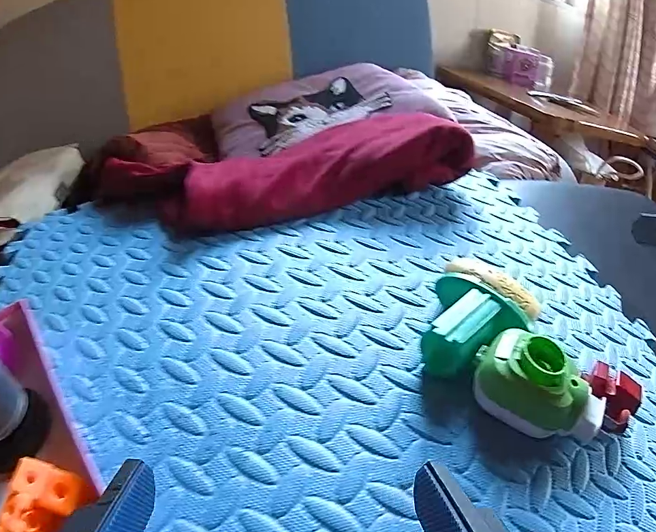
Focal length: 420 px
Estimate depth: the surface at (380, 60). Measure in cm.

I'd say 94.0 centimetres.

Estimate depth: the surface at (155, 267). Measure in cm.

I'd say 31.3 centimetres.

Estimate depth: the surface at (539, 90). Measure in cm.

I'd say 126.8 centimetres.

Estimate depth: the surface at (563, 362). Measure in cm.

I'd say 19.5 centimetres.

Estimate depth: the surface at (582, 505). Measure in cm.

I'd say 16.4 centimetres.

Estimate depth: the surface at (3, 147). Measure in cm.

I'd say 75.0 centimetres.

How far does the surface at (77, 331) lie from the point of view of this shot? Measure in cm.

I'd say 25.3 centimetres.

